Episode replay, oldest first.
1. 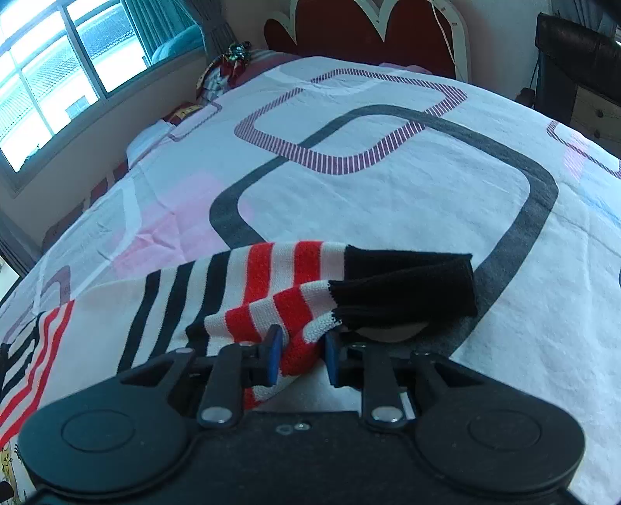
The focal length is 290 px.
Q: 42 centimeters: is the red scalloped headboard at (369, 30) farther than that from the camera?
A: yes
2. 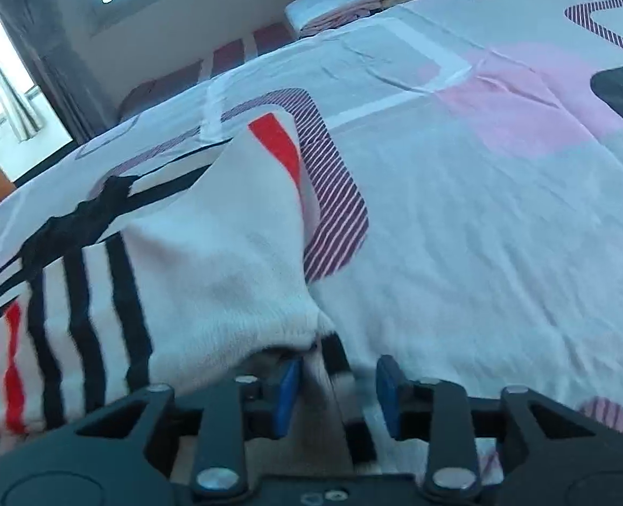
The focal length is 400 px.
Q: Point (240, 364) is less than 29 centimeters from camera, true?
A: yes
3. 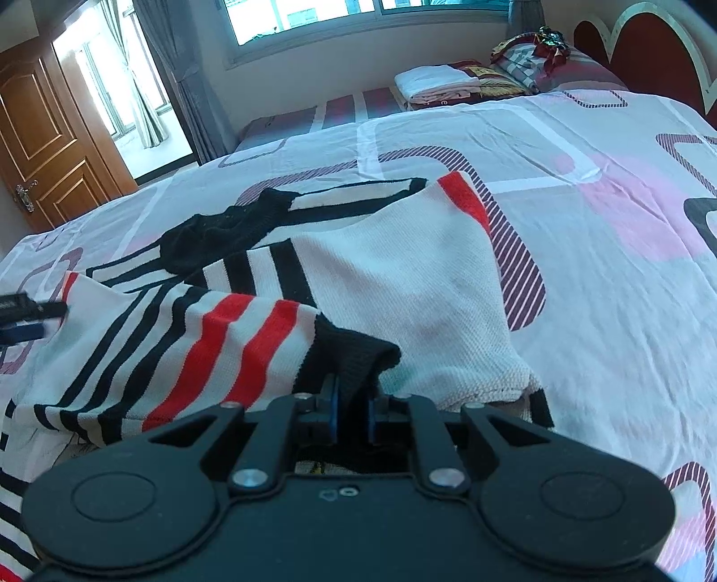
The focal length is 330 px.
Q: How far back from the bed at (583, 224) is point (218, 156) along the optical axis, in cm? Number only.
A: 141.9
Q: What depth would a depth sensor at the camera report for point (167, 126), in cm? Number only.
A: 273.8
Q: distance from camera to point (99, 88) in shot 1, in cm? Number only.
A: 122.5
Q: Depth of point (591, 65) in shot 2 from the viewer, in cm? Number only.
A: 25.4
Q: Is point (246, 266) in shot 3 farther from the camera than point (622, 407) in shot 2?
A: yes
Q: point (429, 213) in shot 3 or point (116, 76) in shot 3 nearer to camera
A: point (429, 213) in shot 3
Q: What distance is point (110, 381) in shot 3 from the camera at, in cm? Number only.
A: 18.9
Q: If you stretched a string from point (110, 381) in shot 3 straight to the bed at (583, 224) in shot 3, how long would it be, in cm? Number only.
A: 37.1
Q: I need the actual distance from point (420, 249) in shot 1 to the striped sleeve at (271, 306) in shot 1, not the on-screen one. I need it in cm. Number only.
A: 10.0
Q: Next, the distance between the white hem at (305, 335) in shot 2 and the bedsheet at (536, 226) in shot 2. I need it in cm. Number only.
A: 12.4
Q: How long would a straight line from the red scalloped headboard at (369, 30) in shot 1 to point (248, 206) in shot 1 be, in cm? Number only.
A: 127.8
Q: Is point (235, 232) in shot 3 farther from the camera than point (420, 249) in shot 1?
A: yes
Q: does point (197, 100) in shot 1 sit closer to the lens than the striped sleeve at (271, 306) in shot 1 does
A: no
